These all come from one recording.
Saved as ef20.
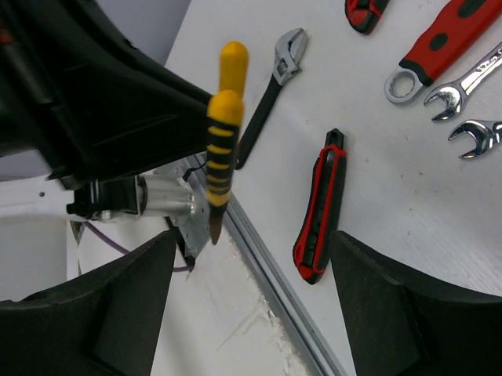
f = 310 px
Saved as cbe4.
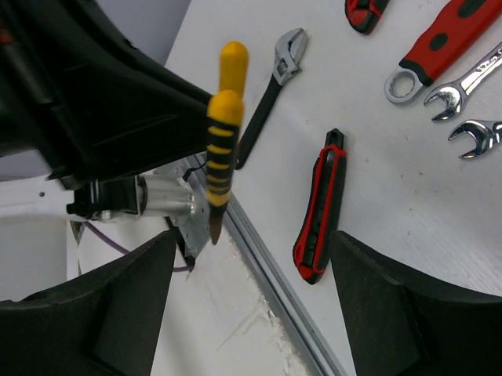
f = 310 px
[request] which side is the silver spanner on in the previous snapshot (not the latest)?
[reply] right
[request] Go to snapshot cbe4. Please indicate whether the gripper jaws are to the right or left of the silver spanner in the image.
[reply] left
